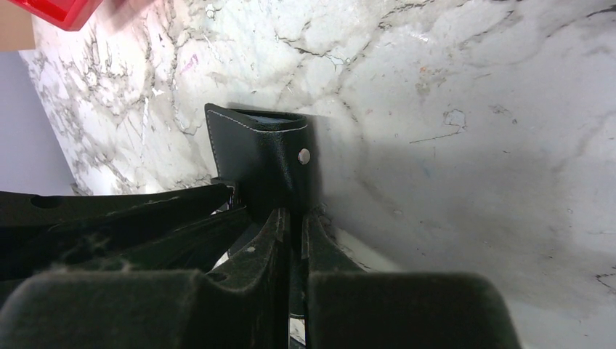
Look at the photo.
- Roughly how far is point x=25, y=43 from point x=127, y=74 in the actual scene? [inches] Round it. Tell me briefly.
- The segment joining point x=25, y=43 and point x=127, y=74 has a length of 12in.
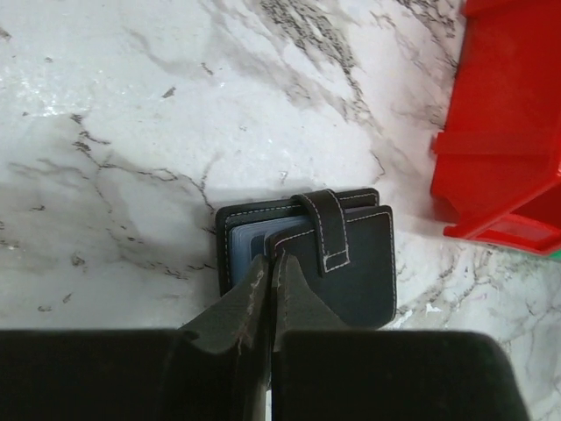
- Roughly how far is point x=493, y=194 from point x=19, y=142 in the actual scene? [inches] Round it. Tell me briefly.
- The segment joining point x=493, y=194 and point x=19, y=142 has a length of 9in.
